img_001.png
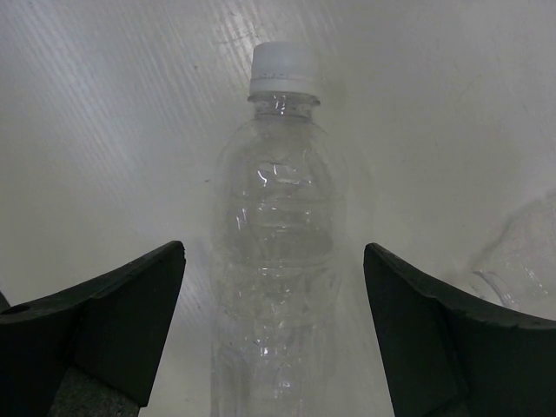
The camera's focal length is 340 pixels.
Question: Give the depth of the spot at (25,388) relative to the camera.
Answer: Approximately 2.5 in

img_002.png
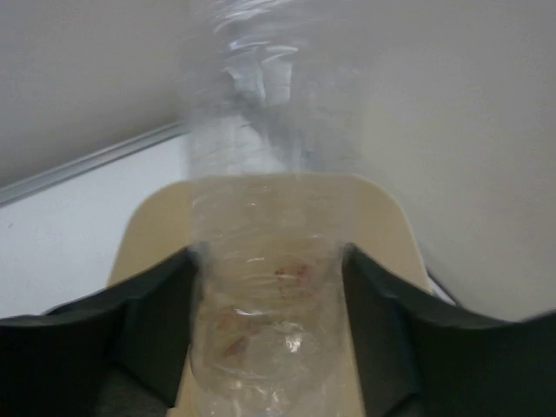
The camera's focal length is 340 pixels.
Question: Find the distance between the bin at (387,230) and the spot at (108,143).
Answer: Approximately 25.8 in

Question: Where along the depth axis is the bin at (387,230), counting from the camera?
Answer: Approximately 10.2 in

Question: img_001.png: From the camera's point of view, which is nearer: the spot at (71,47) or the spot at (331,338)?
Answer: The spot at (71,47)

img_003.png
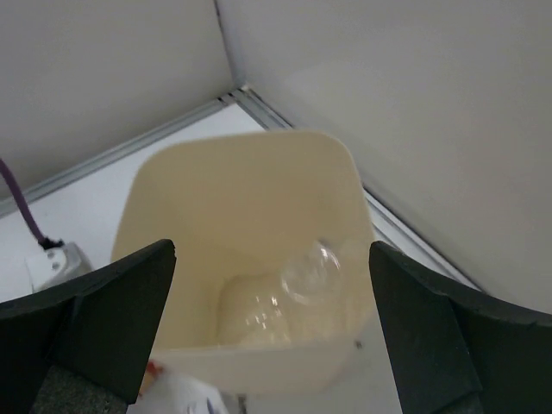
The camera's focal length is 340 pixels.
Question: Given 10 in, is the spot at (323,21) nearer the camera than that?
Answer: No

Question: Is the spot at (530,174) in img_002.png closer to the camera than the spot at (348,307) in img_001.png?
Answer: No

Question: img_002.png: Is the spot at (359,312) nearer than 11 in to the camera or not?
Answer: Yes

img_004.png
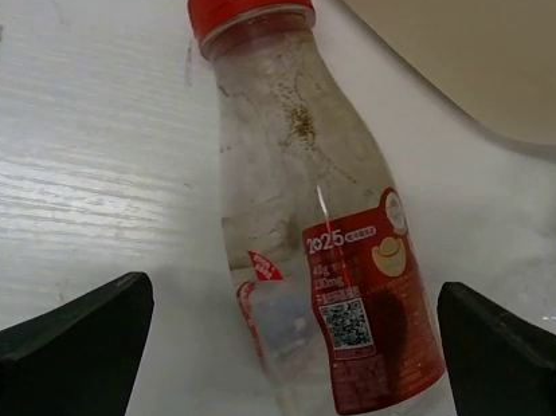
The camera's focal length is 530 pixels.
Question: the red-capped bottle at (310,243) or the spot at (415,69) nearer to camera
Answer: The red-capped bottle at (310,243)

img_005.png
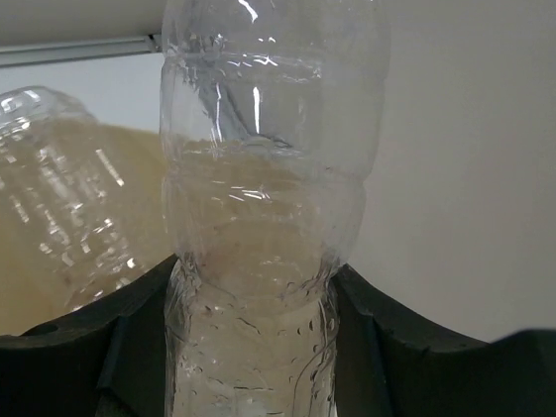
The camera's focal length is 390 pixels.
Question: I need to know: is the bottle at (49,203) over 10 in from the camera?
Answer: No

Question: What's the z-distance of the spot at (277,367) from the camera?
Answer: Approximately 4.2 in

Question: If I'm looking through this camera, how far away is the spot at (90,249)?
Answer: Approximately 7.2 in

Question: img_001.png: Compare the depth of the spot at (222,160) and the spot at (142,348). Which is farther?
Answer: The spot at (222,160)

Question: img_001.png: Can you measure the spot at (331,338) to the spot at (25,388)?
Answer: Approximately 7.0 in

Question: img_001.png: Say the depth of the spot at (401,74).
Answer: Approximately 7.3 in

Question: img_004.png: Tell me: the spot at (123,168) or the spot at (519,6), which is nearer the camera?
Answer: The spot at (519,6)

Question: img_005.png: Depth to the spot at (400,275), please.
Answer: Approximately 16.8 in

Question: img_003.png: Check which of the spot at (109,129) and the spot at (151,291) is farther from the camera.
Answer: The spot at (109,129)

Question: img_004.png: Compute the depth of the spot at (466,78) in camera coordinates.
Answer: Approximately 7.2 in

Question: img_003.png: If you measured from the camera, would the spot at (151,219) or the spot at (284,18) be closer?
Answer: The spot at (151,219)

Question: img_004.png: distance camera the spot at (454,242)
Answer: Approximately 8.2 in

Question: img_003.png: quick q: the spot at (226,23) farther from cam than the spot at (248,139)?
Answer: Yes

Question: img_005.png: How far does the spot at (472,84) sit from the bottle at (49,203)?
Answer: Approximately 11.5 in

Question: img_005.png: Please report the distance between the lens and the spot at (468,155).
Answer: Approximately 12.4 in

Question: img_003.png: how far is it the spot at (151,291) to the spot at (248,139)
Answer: Approximately 9.0 in

